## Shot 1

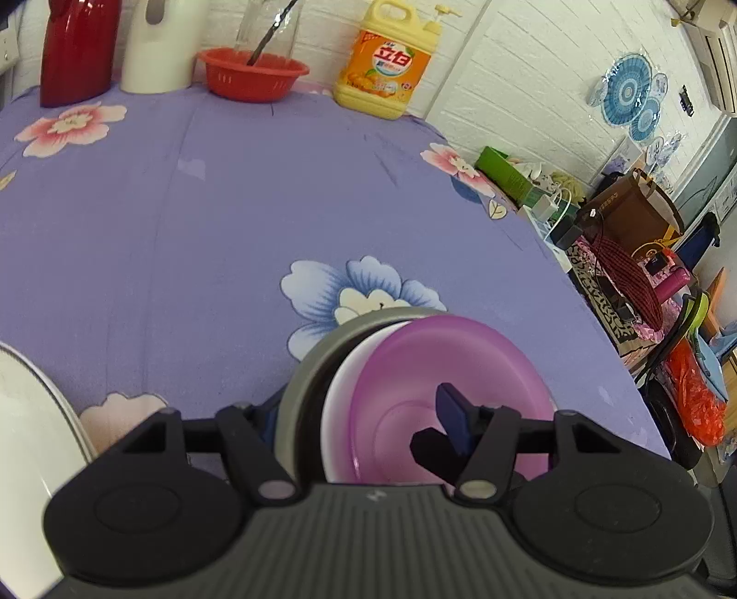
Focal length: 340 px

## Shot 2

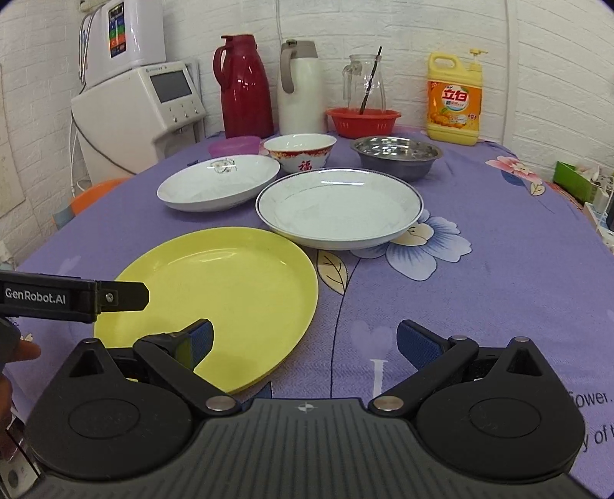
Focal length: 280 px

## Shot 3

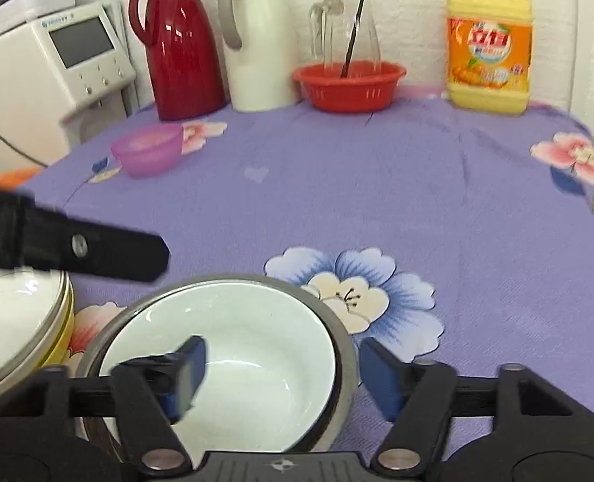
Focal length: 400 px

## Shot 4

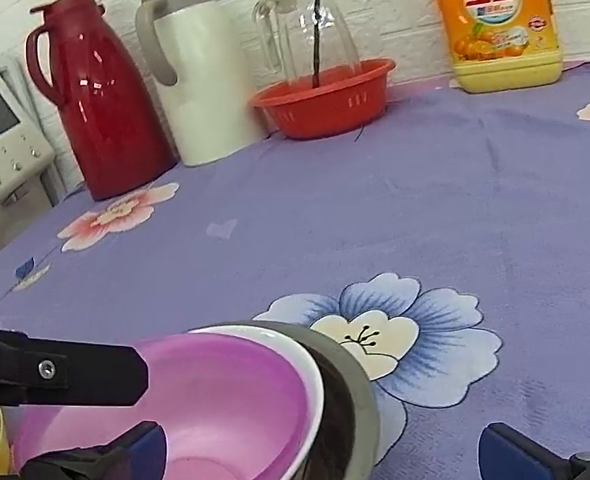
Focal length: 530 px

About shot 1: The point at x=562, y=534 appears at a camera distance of 4.3 centimeters.
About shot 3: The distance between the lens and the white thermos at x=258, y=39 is 59.2 centimeters.
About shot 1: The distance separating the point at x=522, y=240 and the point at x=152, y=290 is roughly 42.4 centimeters.
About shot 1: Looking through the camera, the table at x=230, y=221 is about 24.3 centimeters away.
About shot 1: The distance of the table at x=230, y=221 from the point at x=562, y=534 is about 26.9 centimeters.
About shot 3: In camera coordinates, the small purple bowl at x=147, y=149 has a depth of 45.0 centimeters.
